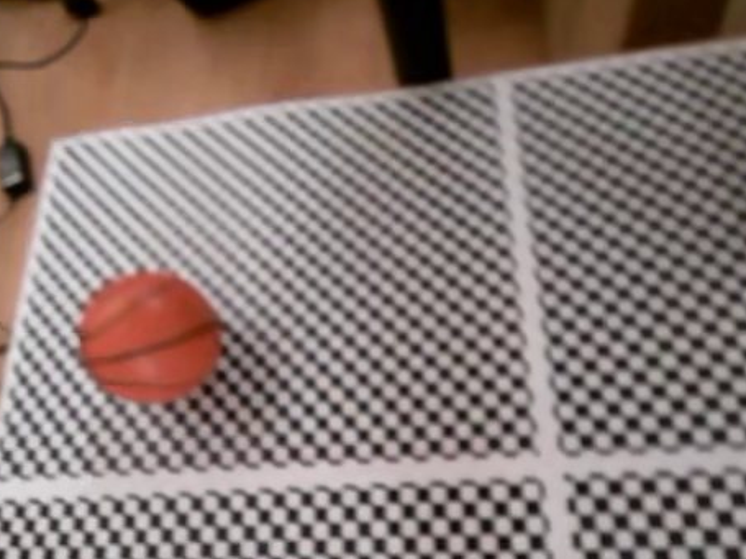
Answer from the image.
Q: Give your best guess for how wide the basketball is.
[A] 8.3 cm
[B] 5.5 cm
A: [B]
